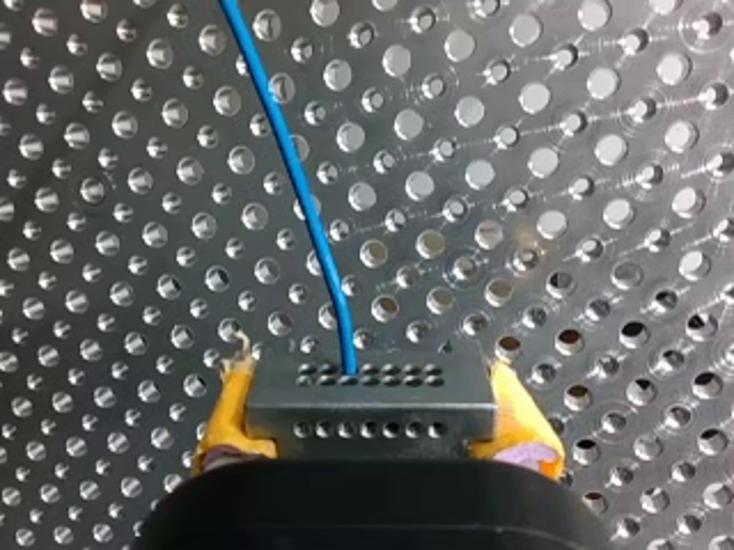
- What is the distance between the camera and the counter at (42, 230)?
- 26.4 cm.
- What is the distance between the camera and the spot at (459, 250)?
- 23.2 cm.
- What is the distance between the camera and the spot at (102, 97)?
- 24.7 cm.
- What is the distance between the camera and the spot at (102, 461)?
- 28.4 cm.
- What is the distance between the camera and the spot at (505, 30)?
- 21.4 cm.
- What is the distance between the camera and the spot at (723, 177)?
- 21.1 cm.
